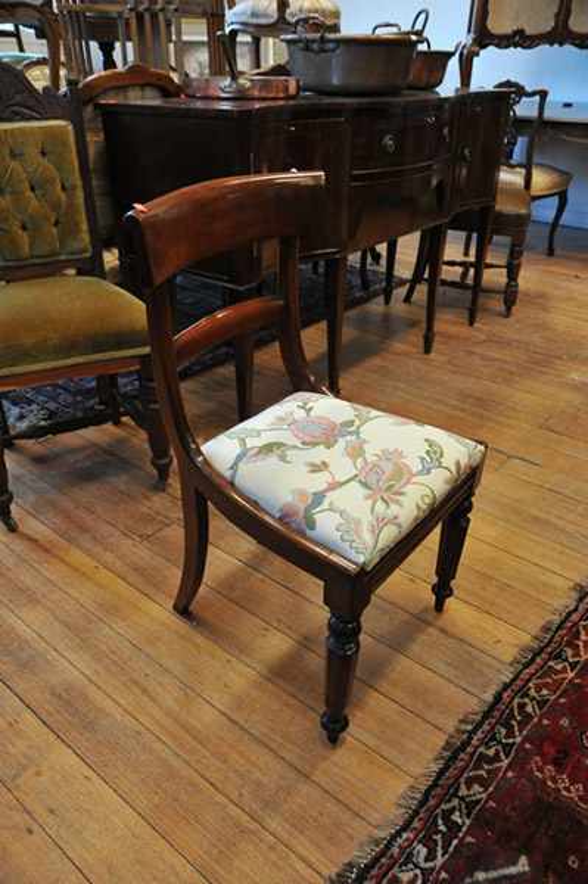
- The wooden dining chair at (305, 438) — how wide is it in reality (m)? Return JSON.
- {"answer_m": 0.50}
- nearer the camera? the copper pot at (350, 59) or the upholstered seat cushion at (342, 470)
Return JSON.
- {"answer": "upholstered seat cushion"}
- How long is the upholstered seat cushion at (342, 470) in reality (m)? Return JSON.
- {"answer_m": 0.46}
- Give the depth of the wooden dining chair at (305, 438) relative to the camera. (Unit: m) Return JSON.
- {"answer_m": 1.77}
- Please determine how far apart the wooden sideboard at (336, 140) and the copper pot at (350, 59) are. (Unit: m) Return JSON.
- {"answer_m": 0.27}
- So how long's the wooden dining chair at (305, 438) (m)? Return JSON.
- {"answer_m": 1.01}
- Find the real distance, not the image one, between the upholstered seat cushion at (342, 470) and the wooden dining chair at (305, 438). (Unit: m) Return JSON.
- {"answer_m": 0.12}
